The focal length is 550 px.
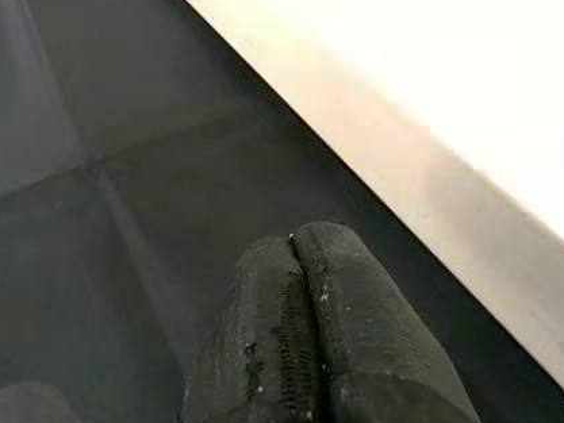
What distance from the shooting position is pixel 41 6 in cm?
32.9

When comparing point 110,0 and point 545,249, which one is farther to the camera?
point 110,0

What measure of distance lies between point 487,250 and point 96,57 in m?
0.24

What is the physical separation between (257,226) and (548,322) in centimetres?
10.9

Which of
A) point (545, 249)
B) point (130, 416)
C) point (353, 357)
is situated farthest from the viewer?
point (130, 416)

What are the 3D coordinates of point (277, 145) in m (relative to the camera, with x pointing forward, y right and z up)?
(0.227, -0.002, 0.027)

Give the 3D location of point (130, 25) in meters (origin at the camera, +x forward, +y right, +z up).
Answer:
(0.306, -0.086, 0.106)

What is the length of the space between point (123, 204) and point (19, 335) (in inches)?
2.36

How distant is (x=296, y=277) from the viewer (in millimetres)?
71

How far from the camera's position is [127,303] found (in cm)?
17.8

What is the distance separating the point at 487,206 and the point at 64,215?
15.7 cm

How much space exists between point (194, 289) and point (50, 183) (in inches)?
3.30

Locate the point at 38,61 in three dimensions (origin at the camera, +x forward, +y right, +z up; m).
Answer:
(0.285, -0.130, 0.080)

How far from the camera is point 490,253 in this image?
111mm

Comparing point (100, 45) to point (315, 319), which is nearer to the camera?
point (315, 319)

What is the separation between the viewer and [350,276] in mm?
69

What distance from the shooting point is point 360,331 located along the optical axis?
61mm

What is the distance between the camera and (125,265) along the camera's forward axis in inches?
7.42

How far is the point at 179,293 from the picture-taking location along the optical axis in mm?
179

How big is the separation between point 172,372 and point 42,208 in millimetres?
91

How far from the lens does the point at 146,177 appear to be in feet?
0.71

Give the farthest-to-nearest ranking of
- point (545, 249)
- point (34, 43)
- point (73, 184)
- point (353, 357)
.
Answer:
point (34, 43)
point (73, 184)
point (545, 249)
point (353, 357)

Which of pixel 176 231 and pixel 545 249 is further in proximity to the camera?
pixel 176 231
